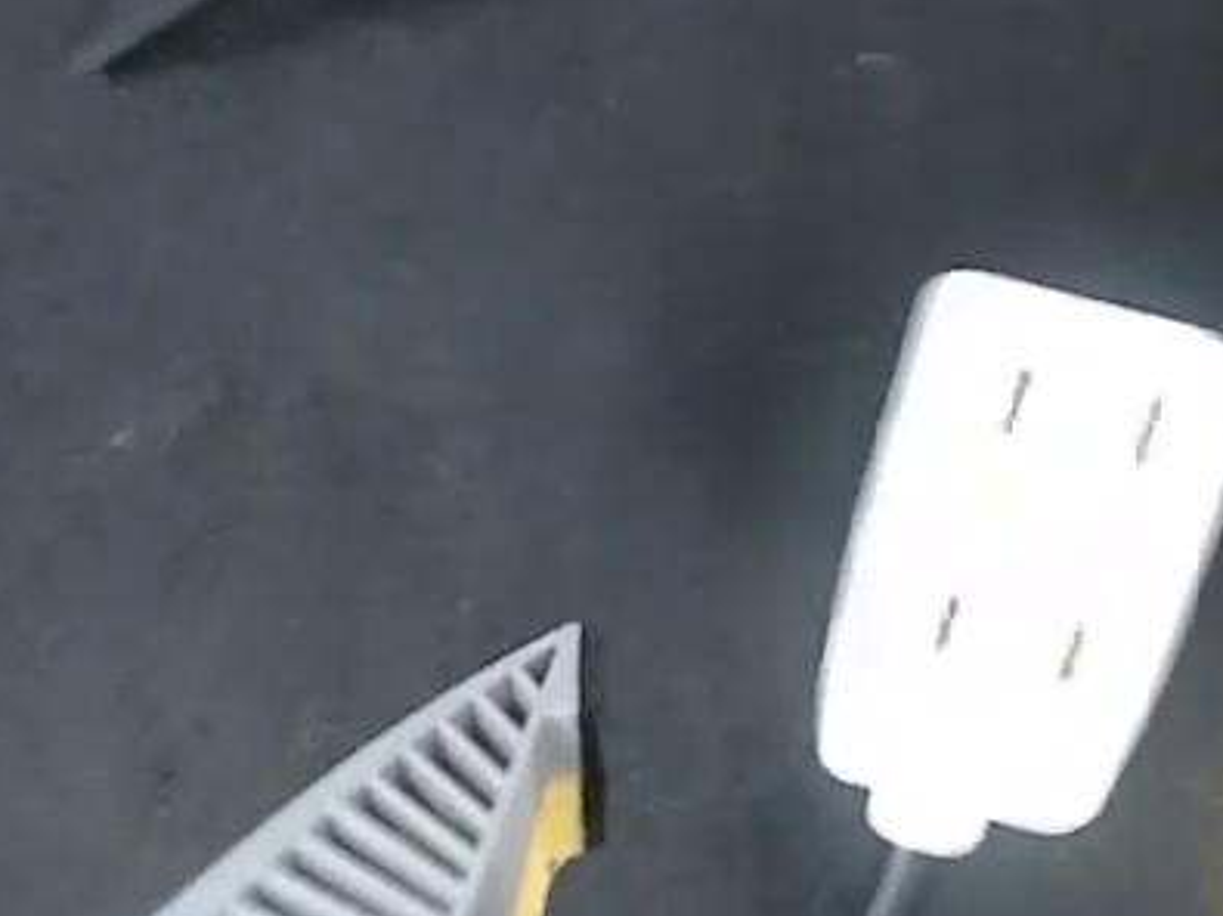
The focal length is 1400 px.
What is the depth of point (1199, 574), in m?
0.144
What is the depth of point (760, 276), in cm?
14.4
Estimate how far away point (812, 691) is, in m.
0.151
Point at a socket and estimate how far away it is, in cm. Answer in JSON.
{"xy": [1035, 567], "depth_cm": 13.7}
